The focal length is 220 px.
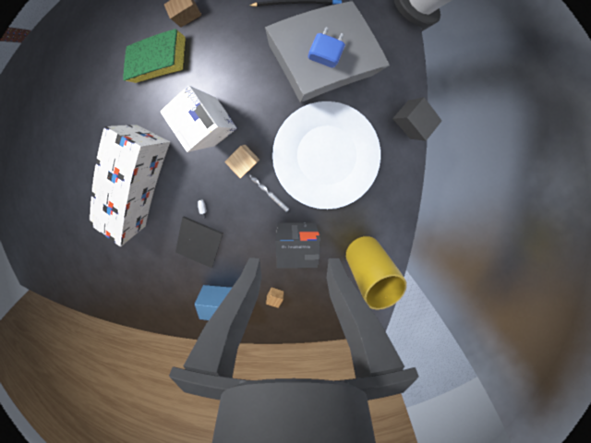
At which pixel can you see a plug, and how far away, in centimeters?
(202, 208), 32.8 centimeters

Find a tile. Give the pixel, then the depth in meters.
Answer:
(198, 242), 0.358 meters

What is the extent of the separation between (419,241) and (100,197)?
2.822 feet

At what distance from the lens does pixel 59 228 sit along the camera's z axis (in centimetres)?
33.8

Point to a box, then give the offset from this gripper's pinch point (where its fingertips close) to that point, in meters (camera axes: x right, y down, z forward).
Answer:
(198,119), offset (-0.104, -0.144, 0.045)

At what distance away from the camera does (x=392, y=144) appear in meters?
0.308

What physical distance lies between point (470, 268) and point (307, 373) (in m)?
0.496

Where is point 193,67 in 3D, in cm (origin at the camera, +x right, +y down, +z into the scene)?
(-15.8, -23.8, 24.8)

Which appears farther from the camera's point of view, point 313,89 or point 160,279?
point 160,279

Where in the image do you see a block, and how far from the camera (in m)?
[241, 161], 0.282 m

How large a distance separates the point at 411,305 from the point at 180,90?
1.737m

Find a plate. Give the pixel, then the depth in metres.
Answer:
(326, 155), 0.311 metres

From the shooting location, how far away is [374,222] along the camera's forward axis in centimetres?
36.2

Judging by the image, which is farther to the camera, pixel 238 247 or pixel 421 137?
pixel 238 247

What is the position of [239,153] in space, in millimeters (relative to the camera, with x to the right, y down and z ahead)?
(-76, -93, 278)

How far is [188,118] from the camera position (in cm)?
19.6

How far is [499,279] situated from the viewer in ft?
1.010

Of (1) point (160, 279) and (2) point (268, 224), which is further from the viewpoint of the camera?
(1) point (160, 279)

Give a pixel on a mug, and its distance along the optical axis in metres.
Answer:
(373, 269), 0.288 metres

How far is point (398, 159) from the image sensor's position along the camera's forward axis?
1.043 ft

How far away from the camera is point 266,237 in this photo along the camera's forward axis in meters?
0.365

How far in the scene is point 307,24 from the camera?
183 mm

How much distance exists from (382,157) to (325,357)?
51.5 cm
